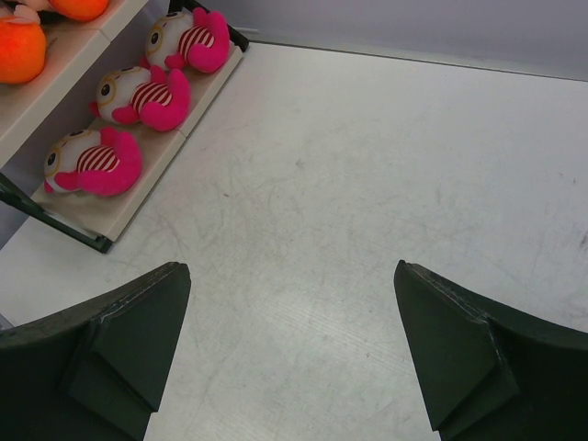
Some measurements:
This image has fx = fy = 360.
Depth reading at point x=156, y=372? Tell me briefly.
I'd say 117 millimetres.
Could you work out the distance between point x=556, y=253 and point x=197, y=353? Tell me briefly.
453 millimetres
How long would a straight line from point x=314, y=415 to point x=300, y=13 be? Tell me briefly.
I'd say 702 millimetres.
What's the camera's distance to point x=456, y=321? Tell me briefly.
94 millimetres from the camera.
